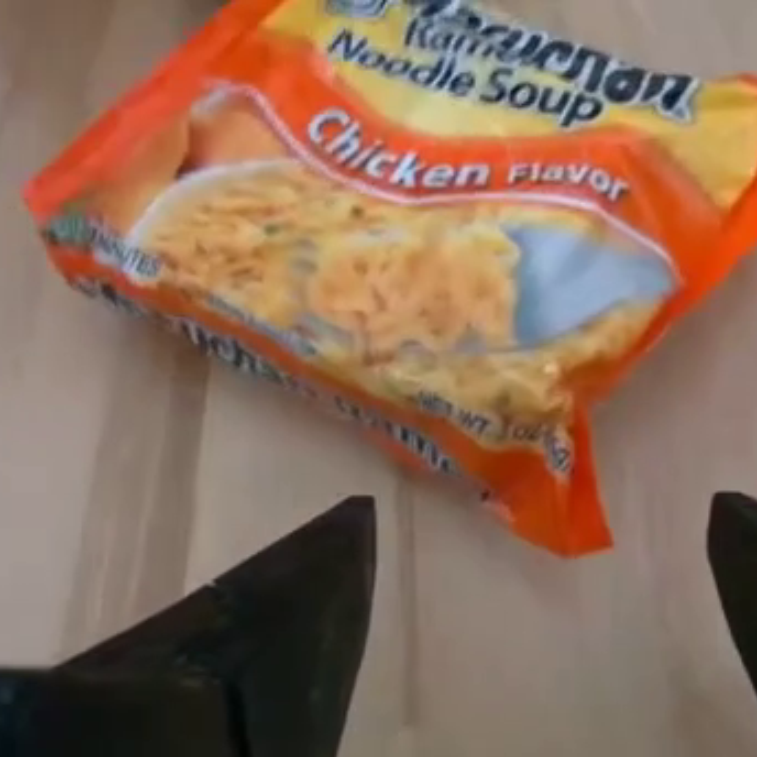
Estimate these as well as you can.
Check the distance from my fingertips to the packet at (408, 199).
7.0 centimeters
